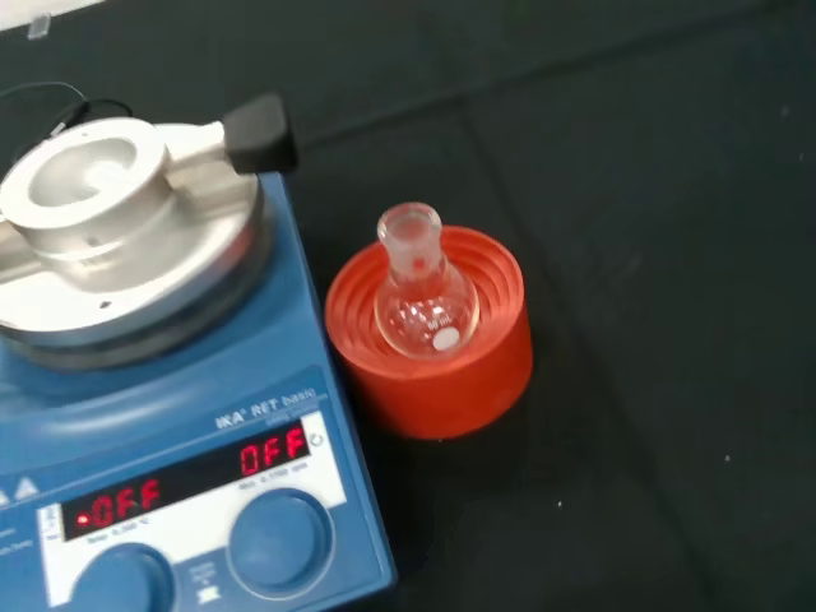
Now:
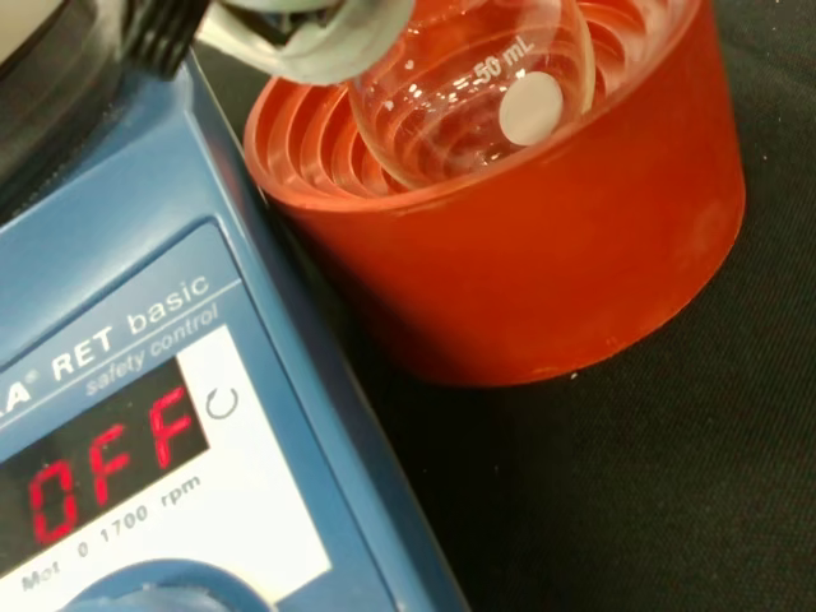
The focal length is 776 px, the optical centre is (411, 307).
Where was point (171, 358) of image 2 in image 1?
[298, 419]
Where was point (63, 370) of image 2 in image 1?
[256, 412]
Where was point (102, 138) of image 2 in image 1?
[261, 291]
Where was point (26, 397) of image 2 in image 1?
[241, 419]
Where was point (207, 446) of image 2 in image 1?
[310, 454]
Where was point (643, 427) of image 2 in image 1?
[460, 468]
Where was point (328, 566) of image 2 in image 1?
[345, 500]
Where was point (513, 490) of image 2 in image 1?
[406, 482]
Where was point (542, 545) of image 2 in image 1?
[412, 505]
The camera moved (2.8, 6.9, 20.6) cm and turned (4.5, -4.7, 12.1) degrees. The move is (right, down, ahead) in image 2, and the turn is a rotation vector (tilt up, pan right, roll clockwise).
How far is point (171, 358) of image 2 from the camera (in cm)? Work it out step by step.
Same point in image 1: (298, 419)
Lens distortion: small
Corrected for the turn = (298, 419) rotated by (-4.5, 4.7, -12.1) degrees = (393, 495)
Disparity in x = 393 - 171 = 222 px
Pixels from centre = 393 - 411 = -18 px
Depth = (focal length * move right - pixels from centre * move ahead) / disparity = (776 * 2.8 - (-18) * 20.6) / 222 = (2172.8 - (-370.8)) / 222 = 2543.6 / 222 = 11.5 cm
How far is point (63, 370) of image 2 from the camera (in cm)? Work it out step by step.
Same point in image 1: (256, 412)
Lens distortion: small
Corrected for the turn = (256, 412) rotated by (-4.5, 4.7, -12.1) degrees = (351, 497)
Disparity in x = 351 - 63 = 288 px
Pixels from centre = 351 - 411 = -60 px
Depth = (focal length * move right - pixels from centre * move ahead) / disparity = (776 * 2.8 - (-60) * 20.6) / 288 = (2172.8 - (-1236)) / 288 = 3408.8 / 288 = 11.8 cm
